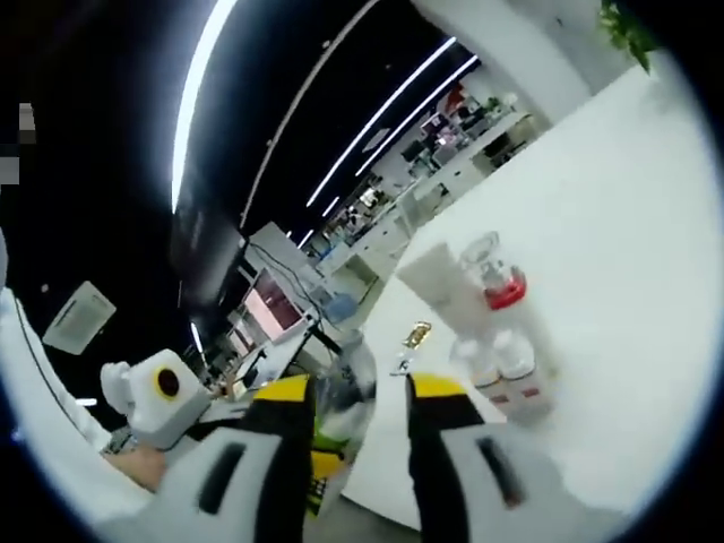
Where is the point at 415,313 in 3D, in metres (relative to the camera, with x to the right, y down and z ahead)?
(0.134, 0.105, 0.553)

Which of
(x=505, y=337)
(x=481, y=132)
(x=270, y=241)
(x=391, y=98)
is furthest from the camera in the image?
(x=270, y=241)

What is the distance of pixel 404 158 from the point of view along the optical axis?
16.129 ft

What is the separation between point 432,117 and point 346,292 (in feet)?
12.87

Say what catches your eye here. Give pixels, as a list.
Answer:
- white table [634,226]

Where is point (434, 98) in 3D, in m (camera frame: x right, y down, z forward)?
(1.729, -3.942, 4.222)

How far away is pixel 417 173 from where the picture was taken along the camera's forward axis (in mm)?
4776

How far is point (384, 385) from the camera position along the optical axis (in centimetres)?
41.5

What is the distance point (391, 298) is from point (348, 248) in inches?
125.92

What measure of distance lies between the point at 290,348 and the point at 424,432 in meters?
0.72

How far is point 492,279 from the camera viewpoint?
0.17 meters

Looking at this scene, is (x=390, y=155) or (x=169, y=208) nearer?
(x=169, y=208)

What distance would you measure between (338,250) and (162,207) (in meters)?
2.74

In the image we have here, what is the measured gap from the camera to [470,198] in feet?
2.95

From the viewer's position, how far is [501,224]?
1.677 feet

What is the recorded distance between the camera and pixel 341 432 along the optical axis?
0.10 metres

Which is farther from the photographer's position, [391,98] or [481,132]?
[391,98]

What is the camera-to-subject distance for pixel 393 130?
15.932 feet
